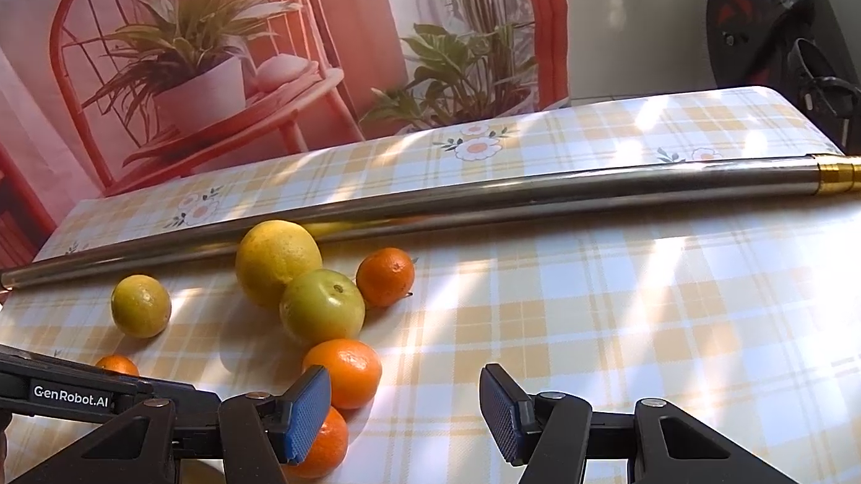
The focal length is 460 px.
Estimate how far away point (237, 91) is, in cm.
63.2
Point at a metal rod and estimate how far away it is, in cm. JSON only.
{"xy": [719, 180], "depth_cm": 24.7}
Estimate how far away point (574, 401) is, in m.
0.09
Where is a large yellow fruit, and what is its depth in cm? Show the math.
Location: (275, 253)
Opposite edges: (242, 289), (305, 230)
Span in the image = sqrt((305 - 242)^2 + (289 - 230)^2) = 86 px
True span: about 5.3 cm
Depth = focal length * true span / span in the image = 460 * 5.3 / 86 = 28.3 cm
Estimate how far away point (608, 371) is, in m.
0.21
